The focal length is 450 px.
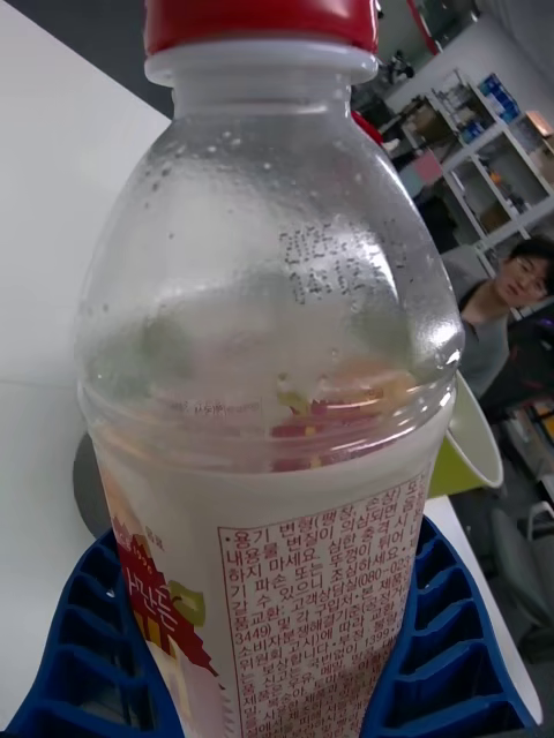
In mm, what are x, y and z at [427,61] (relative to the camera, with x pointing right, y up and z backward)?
(1527, 3114, -4511)

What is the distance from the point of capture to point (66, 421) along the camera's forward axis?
40.3 centimetres

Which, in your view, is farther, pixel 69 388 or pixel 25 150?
pixel 25 150

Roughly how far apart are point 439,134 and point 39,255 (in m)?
5.038

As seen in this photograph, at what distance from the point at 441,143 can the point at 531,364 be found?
3352mm

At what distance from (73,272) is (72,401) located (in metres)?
0.159

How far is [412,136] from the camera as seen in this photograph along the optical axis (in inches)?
182.12

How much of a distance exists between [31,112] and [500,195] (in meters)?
4.748

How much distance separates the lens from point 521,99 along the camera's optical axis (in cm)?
424.4

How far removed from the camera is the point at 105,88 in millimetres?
727

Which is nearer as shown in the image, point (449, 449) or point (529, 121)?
point (449, 449)

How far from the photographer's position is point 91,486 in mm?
360

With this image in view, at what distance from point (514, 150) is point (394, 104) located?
1291mm

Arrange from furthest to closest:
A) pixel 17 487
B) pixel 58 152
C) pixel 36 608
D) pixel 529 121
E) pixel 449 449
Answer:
pixel 529 121, pixel 58 152, pixel 449 449, pixel 17 487, pixel 36 608

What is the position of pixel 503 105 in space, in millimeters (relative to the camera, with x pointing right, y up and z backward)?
(2183, 2547, -4296)

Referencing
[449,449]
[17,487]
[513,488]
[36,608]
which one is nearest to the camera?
[36,608]

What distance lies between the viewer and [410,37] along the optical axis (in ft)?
14.711

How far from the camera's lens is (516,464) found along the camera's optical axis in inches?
144.25

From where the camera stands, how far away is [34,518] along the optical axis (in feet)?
1.130

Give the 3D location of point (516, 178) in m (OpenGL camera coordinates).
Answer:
(2.309, 1.855, -4.309)

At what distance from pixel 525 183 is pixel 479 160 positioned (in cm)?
49.4

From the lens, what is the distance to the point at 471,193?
4491 mm
